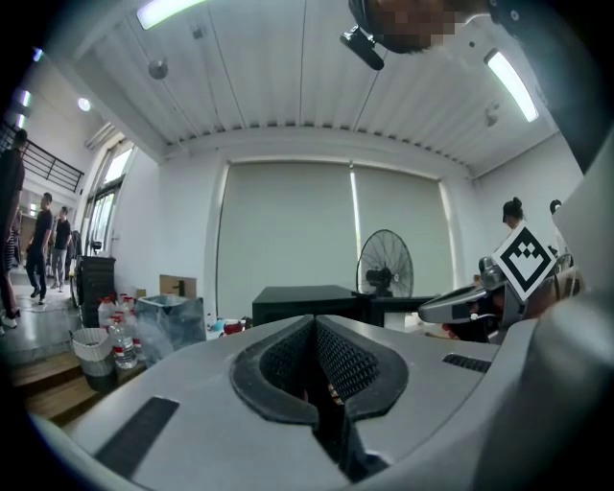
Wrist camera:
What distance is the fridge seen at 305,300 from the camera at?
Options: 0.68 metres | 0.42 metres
0.42 metres
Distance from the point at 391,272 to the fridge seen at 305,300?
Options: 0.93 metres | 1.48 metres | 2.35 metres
0.93 metres
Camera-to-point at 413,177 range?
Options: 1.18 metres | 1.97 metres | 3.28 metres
1.97 metres
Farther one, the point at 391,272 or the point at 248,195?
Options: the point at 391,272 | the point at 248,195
the point at 248,195
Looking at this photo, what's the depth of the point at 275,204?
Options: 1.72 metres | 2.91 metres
1.72 metres
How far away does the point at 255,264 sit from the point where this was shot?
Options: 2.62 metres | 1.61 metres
1.61 metres
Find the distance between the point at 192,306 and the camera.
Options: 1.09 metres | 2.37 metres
1.09 metres
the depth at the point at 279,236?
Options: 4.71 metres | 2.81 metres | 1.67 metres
1.67 metres
